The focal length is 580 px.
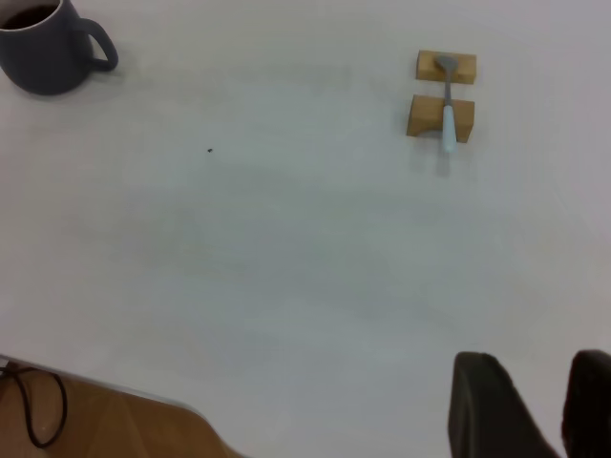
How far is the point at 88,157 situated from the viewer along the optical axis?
22.45 inches

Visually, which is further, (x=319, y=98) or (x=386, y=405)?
(x=319, y=98)

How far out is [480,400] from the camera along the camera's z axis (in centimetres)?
10.1

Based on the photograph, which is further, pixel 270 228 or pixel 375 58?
pixel 375 58

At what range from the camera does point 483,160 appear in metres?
0.571

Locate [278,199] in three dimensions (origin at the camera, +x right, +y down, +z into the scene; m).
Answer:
(-0.021, -0.032, 0.548)

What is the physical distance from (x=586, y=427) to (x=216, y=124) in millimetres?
516

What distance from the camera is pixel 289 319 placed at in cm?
48.9

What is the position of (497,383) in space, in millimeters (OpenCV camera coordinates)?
(36, 27, 107)

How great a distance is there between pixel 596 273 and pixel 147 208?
405mm

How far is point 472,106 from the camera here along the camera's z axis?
1.859 ft

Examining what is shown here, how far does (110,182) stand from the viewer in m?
0.556

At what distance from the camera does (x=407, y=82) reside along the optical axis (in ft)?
2.035

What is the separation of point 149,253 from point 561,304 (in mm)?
359

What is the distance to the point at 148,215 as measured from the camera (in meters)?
0.539

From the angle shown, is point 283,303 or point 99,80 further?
point 99,80

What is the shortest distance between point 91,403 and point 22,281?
80.7 centimetres

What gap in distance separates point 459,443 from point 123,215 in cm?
47.0

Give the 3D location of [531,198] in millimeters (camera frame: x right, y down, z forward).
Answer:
(217, -33, 549)

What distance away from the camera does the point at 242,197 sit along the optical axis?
54.9 cm

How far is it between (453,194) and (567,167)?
11.7 cm
